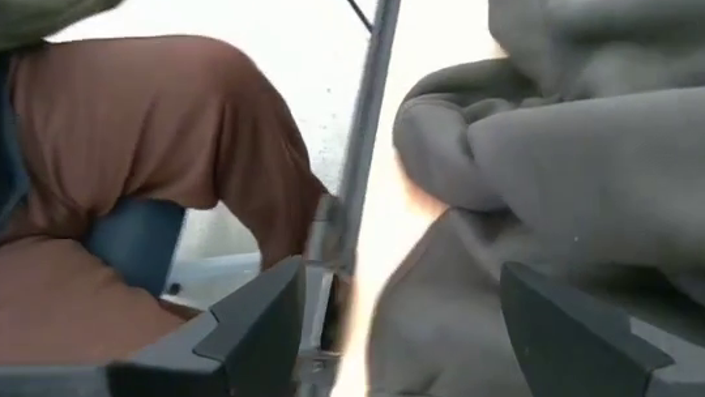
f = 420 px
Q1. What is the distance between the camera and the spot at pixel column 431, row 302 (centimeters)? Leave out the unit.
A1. 21.8

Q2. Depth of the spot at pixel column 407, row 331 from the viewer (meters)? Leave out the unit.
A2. 0.219

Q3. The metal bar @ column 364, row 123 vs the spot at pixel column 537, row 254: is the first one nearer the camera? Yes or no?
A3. no

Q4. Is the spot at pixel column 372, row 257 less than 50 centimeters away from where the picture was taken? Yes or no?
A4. yes

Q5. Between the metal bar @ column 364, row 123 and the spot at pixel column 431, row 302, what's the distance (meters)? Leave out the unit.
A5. 0.135

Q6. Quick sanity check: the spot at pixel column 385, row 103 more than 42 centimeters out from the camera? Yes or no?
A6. no

